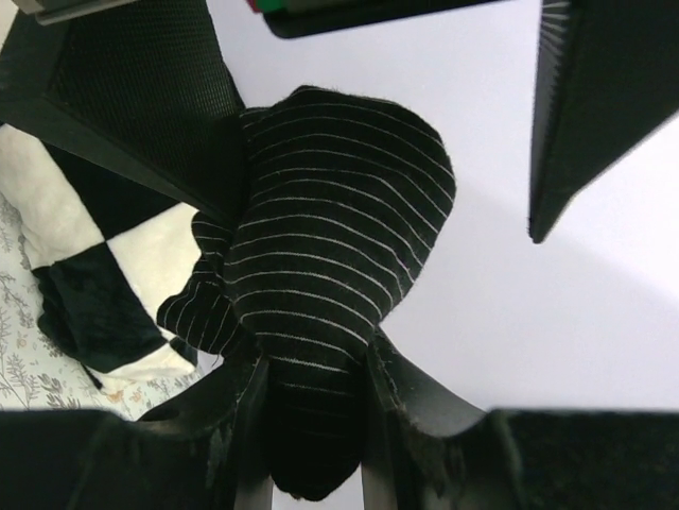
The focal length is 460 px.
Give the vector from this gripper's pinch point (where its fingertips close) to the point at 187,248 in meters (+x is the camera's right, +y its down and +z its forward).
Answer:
(-0.163, -0.028, 0.356)

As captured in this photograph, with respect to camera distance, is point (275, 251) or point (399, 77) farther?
point (399, 77)

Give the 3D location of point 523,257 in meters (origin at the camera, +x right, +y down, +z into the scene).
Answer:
(0.261, 0.004, 0.664)

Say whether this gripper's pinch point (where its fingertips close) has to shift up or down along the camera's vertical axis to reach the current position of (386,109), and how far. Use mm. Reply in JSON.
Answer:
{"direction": "up", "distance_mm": 59}

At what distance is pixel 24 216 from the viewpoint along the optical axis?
0.482m

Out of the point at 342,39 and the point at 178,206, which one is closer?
the point at 178,206

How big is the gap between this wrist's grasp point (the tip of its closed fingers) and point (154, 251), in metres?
0.386

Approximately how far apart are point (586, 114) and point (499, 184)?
612mm

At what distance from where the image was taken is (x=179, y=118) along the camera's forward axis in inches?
4.69

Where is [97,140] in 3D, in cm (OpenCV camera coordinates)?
(-5.5, -2.6, 10.2)

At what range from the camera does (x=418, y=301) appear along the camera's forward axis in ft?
2.302

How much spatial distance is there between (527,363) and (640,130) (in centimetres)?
69.0

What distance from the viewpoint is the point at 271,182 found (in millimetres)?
123

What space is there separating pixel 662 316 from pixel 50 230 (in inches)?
30.55

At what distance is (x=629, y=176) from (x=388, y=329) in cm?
38.9

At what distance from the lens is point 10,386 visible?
0.437 meters

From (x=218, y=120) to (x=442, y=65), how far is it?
0.570m

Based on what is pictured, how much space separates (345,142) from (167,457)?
10.0 centimetres

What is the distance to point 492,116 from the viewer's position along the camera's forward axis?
63.3cm

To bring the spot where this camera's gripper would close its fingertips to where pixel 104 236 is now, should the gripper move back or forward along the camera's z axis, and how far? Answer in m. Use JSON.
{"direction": "forward", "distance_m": 0.318}

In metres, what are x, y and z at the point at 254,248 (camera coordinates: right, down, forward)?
(-0.022, -0.002, 0.115)

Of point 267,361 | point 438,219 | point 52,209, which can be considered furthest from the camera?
point 52,209

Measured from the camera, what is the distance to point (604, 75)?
0.065 metres

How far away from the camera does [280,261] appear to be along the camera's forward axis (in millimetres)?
111

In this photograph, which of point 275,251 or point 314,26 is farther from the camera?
point 275,251

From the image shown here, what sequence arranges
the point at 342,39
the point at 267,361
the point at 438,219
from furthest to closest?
the point at 342,39, the point at 438,219, the point at 267,361

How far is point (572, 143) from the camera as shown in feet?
0.261
